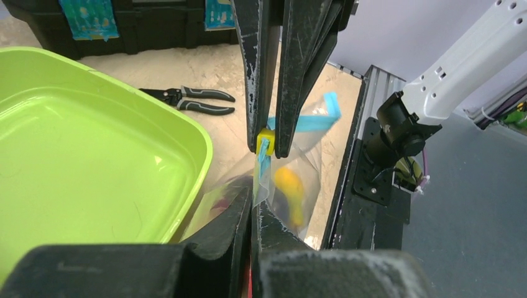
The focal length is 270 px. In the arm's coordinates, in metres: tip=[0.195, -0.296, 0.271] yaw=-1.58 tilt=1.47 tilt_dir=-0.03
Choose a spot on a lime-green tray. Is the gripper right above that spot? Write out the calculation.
Lime-green tray: at (107, 154)
Going straight down, the gripper lands at: (253, 194)
Error right in the picture ≈ -0.193 m
Error up in the picture ≈ 0.165 m
Picture right, in the arm's axes = (cos(yaw), sin(yaw)) = (cos(-1.58), sin(-1.58)) = (-0.009, -1.000)
Picture up, in the arm's axes = (-sin(yaw), cos(yaw)) = (1.000, -0.009)
Move = error right · picture right + error up · picture up = -0.193 · (-0.009, -1.000) + 0.165 · (1.000, -0.009) = (0.167, 0.192) m
Goal = tip + move = (0.195, -0.296) + (0.167, 0.192) = (0.362, -0.104) m
Distance to move = √(0.167² + 0.192²) = 0.254 m
Lined up (within 0.02 m)? 0.254 ≥ 0.02, so no
